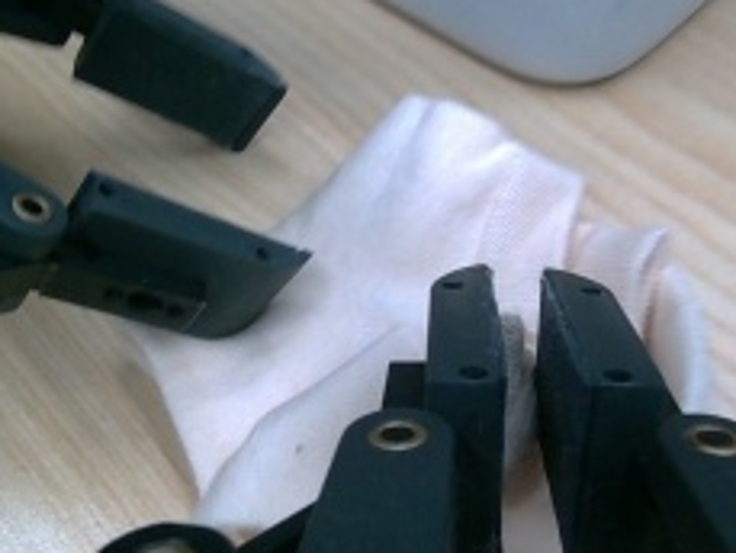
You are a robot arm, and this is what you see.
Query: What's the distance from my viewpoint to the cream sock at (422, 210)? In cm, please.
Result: 11.6cm
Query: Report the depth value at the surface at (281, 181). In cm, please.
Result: 17.1cm
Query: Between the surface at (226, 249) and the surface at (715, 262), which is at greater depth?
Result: The surface at (715, 262)
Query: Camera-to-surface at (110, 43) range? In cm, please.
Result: 15.5cm
